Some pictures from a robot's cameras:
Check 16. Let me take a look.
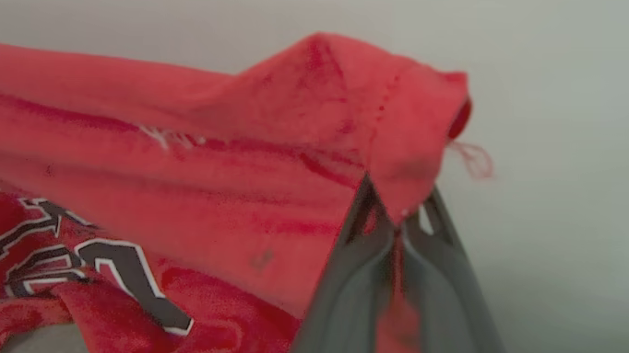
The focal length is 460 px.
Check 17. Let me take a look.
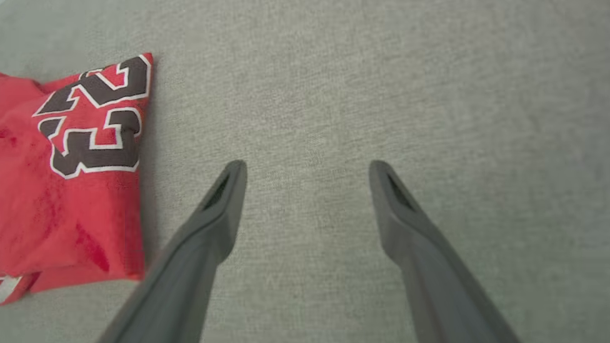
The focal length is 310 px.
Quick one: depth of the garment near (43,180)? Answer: The camera is 19.3 cm from the garment near (43,180).
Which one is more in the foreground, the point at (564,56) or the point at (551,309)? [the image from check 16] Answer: It looks like the point at (564,56) is nearer.
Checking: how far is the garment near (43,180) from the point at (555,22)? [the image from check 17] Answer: Estimated: 30.0 cm.
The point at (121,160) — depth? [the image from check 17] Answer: Maybe 17.9 cm.
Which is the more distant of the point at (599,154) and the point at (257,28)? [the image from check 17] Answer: The point at (257,28) is farther.
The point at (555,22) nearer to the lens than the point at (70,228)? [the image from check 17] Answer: Yes
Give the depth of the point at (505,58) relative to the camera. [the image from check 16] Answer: I'd say 21.1 cm.
